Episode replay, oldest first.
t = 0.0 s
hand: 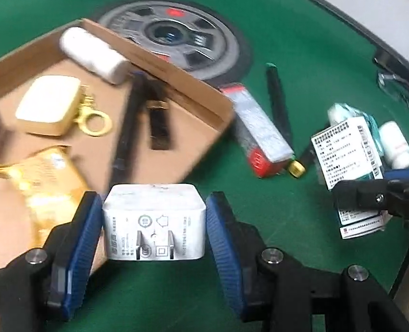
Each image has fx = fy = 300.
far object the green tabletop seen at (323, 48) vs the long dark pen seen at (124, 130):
The green tabletop
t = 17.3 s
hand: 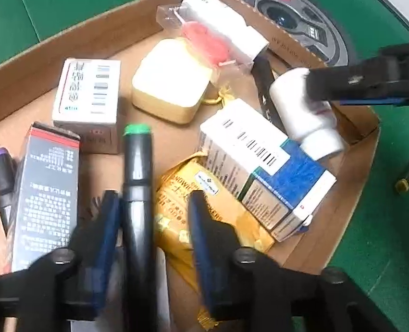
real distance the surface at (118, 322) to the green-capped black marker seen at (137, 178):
6.6 cm
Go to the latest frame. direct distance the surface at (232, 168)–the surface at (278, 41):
14.0 cm
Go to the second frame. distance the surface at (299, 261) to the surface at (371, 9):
52.4 cm
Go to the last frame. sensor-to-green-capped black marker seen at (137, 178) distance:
12.2 cm
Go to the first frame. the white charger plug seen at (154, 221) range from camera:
10.9 cm
